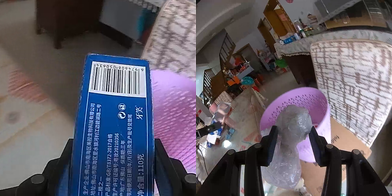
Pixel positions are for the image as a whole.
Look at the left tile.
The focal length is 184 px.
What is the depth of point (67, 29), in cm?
153.9
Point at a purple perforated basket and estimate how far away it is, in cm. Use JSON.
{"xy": [187, 124], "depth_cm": 39.9}
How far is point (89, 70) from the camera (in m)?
0.121
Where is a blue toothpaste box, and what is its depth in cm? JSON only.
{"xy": [114, 124], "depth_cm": 10.5}
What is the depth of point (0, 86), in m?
0.274
